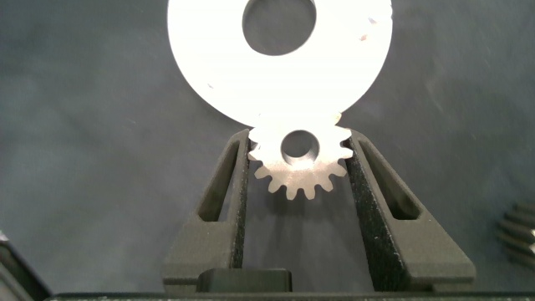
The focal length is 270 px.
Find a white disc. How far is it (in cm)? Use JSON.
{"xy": [314, 79], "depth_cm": 17.0}
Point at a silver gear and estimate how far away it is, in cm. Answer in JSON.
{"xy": [303, 171], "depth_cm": 10.7}
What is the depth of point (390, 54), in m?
0.171
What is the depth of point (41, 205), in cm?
18.6
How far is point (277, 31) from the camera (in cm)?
17.5
